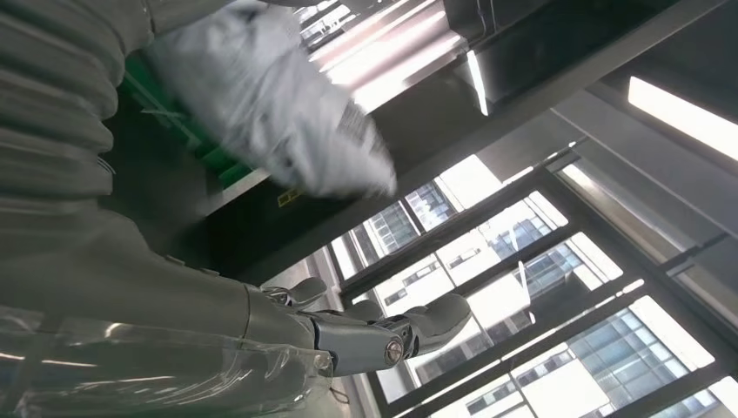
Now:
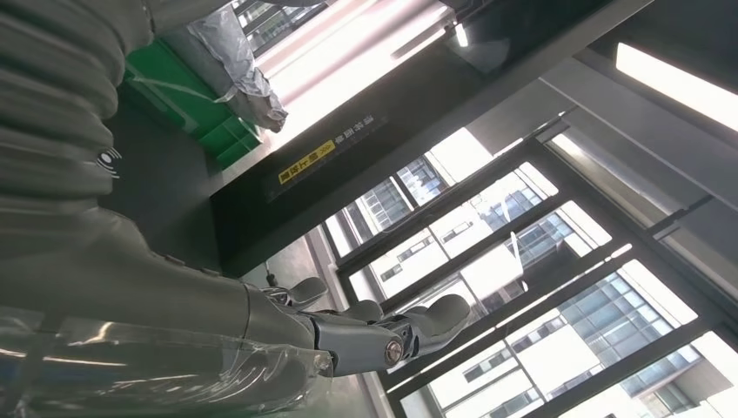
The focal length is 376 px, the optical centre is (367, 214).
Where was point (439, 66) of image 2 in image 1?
[448, 93]
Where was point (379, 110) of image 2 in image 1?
[385, 134]
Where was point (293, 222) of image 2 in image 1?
[297, 243]
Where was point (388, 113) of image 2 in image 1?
[394, 138]
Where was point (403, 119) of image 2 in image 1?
[409, 145]
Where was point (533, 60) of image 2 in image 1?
[544, 90]
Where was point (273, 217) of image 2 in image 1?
[272, 239]
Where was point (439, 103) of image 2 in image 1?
[446, 129]
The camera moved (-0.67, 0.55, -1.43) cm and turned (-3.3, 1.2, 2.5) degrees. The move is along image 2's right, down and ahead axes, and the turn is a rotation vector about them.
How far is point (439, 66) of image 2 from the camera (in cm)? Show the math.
Match in image 1: (448, 93)
Lens distortion: small
Corrected for the turn = (448, 93) rotated by (3.3, -1.2, -2.5) degrees = (435, 66)
Parallax in x = 435 - 439 = -4 px, too small to triangulate
Estimated depth ≈ 46.5 cm
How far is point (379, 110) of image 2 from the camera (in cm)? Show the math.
Match in image 1: (385, 134)
Lens distortion: small
Corrected for the turn = (385, 134) rotated by (3.3, -1.2, -2.5) degrees = (373, 111)
Parallax in x = 373 - 379 = -6 px, too small to triangulate
Estimated depth ≈ 46.9 cm
